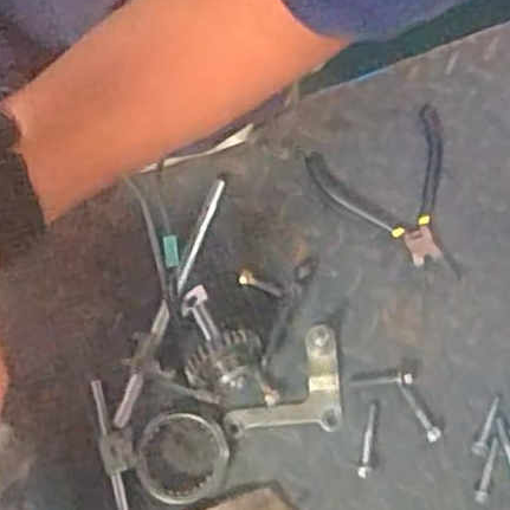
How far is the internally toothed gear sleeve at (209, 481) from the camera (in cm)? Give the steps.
Opposite edges: (135, 458), (230, 458)
True size ≈ 7.6 cm
Size in pixels = 230 - 135 = 95 px
Focal length ≈ 810 px
Depth = focal length × true size / size in pixels = 810 × 7.6 / 95 = 64.8 cm
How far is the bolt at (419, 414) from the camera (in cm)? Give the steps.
Opposite edges: (405, 382), (437, 441)
True size ≈ 5.5 cm
Size in pixels = √((437 - 405)² + (441 - 382)²) = 67 px
Depth = focal length × true size / size in pixels = 810 × 5.5 / 67 = 66.5 cm
